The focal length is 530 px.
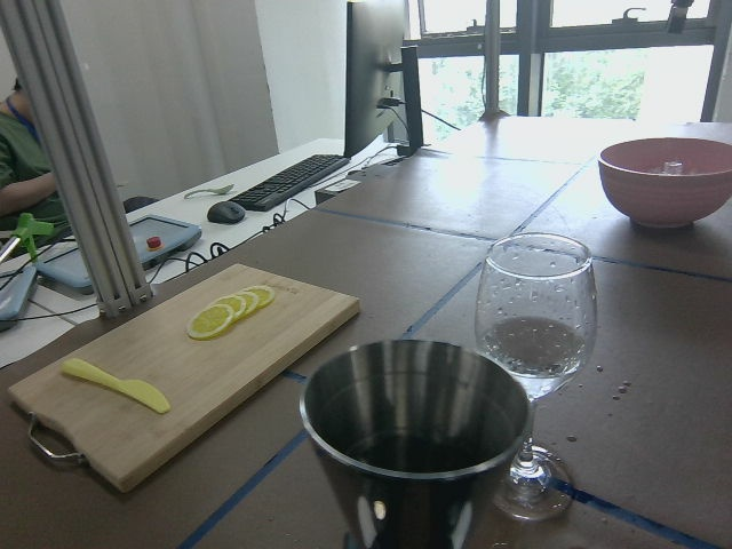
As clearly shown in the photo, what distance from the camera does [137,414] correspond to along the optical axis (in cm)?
50.0

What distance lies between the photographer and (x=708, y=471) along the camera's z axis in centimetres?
41.1

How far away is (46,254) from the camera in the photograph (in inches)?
38.47

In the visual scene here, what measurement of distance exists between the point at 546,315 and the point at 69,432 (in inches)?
16.95

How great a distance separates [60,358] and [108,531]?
24.9 centimetres

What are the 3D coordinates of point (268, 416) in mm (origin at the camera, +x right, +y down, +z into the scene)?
(-94, 133, 508)

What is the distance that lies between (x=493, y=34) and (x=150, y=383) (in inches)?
46.74

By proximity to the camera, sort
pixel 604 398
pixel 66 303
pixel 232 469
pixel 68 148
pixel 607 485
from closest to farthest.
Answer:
1. pixel 607 485
2. pixel 232 469
3. pixel 604 398
4. pixel 68 148
5. pixel 66 303

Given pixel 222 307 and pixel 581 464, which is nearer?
pixel 581 464

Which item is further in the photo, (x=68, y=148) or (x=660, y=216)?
(x=660, y=216)

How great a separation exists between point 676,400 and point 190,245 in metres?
0.815

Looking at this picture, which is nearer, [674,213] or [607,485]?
[607,485]

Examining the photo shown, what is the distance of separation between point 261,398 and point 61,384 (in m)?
0.207

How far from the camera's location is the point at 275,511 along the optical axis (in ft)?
1.368

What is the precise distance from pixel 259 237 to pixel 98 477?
18.49 inches

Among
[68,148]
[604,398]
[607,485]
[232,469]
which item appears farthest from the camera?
[68,148]

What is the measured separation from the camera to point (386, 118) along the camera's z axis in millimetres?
1306

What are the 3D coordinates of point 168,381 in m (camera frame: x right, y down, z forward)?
(-0.201, 0.105, 0.539)

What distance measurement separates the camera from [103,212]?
626mm

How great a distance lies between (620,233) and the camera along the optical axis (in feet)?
2.477

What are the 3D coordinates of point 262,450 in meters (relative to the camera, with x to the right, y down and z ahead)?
(-0.093, 0.154, 0.473)

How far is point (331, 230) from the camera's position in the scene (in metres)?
0.855

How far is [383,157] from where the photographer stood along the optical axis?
129.1 centimetres
